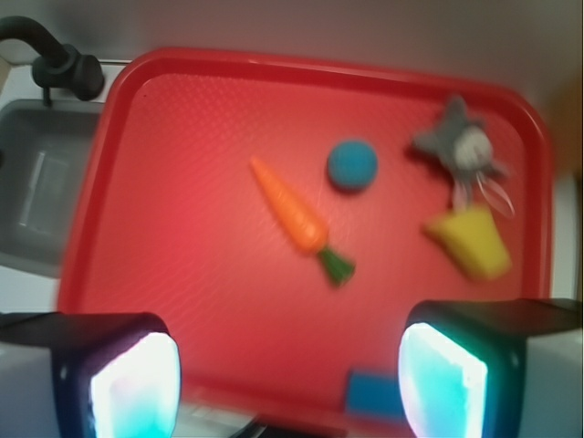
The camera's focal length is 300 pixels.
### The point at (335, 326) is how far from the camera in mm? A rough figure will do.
about 270mm

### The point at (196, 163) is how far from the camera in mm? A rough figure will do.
about 295mm

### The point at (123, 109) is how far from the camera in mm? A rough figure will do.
about 301mm

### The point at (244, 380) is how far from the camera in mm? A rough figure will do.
about 263mm

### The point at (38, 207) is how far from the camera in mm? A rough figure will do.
about 315mm

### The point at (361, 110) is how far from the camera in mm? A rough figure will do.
about 294mm

